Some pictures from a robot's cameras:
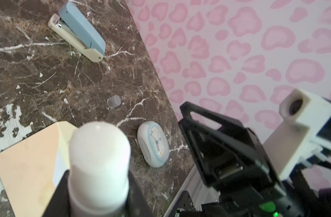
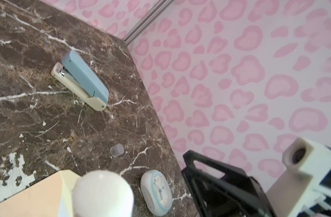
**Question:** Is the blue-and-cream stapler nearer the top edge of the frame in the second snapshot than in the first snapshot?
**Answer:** no

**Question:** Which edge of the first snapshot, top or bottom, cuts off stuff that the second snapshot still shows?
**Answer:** top

